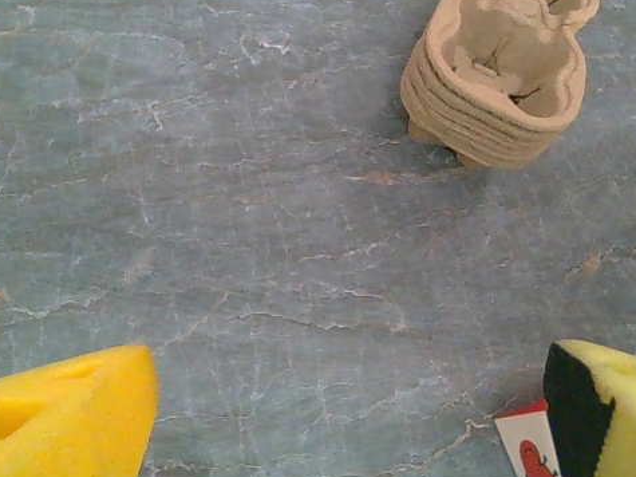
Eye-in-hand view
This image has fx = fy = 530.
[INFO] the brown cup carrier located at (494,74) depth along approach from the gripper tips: 30.1 cm.
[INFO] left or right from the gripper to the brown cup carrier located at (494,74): Right.
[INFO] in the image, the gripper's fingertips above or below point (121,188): Below.
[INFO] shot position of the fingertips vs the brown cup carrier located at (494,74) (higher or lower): Lower.
